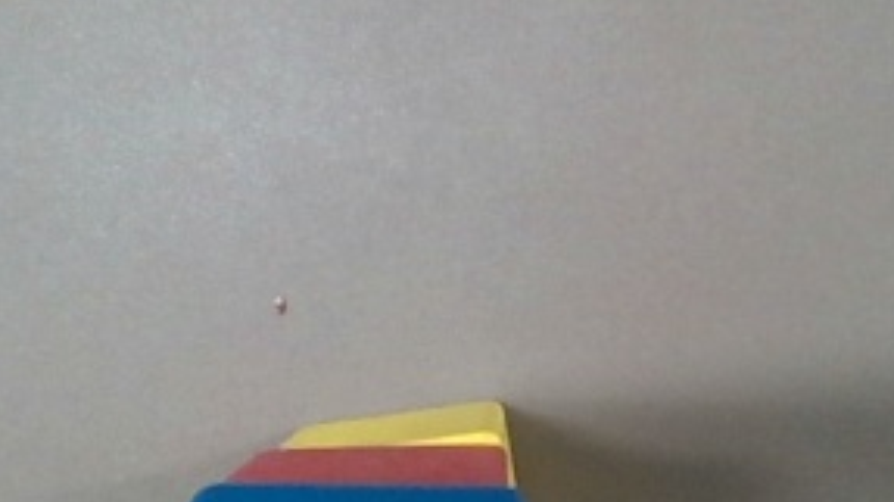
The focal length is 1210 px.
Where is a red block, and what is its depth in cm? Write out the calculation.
Location: (462, 459)
Opposite edges: (244, 466), (506, 466)
Apparent size = 506 - 244 = 262 px
Physical size ~ 5.0 cm
Depth = focal length * physical size / apparent size = 1210 * 5.0 / 262 = 23.1 cm
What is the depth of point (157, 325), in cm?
28.8
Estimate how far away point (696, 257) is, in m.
0.278
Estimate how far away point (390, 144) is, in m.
0.283
